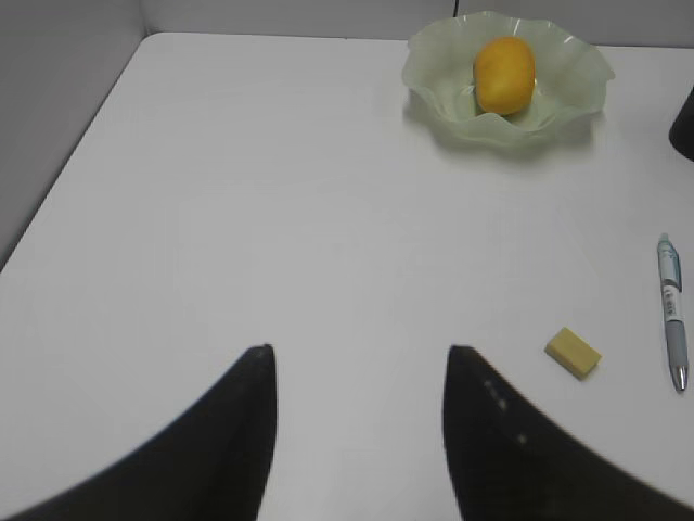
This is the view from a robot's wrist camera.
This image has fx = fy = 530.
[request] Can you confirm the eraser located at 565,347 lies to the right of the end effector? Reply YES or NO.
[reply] YES.
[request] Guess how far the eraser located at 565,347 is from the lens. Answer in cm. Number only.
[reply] 38.4
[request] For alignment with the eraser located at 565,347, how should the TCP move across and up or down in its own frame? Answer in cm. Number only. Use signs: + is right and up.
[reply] [15.2, -13.3]
